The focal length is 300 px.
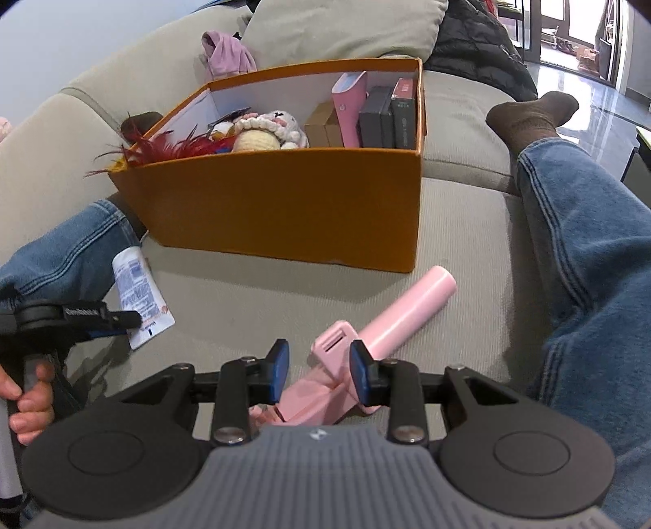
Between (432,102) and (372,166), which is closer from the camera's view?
(372,166)

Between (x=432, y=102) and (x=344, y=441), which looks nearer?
(x=344, y=441)

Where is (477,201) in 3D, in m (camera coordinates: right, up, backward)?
(0.166, 0.078, -0.289)

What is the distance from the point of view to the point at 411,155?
15.7 centimetres

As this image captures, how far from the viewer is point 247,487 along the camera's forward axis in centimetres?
4.1

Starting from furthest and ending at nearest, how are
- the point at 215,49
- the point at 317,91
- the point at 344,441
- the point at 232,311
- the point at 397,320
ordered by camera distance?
1. the point at 215,49
2. the point at 317,91
3. the point at 232,311
4. the point at 397,320
5. the point at 344,441

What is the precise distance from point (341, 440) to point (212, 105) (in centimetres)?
45.6

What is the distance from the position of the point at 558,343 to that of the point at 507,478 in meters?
0.128

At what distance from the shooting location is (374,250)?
0.777 ft

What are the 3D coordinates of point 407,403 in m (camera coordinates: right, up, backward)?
(0.021, -0.032, -0.068)

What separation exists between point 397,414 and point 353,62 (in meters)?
0.358

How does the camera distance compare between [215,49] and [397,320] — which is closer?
[397,320]

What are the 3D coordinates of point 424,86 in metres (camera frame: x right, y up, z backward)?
(0.184, 0.337, -0.449)

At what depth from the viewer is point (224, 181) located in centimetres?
21.6

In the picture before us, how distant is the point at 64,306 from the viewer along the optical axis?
0.584 ft

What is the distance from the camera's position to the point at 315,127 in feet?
1.036

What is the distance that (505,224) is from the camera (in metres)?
0.263

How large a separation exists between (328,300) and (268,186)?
10.4 cm

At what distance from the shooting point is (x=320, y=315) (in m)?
0.245

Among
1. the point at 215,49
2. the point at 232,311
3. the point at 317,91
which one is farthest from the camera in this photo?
the point at 215,49

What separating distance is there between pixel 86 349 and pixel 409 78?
0.492 m

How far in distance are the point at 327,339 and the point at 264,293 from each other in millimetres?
107

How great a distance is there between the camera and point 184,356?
0.808 feet
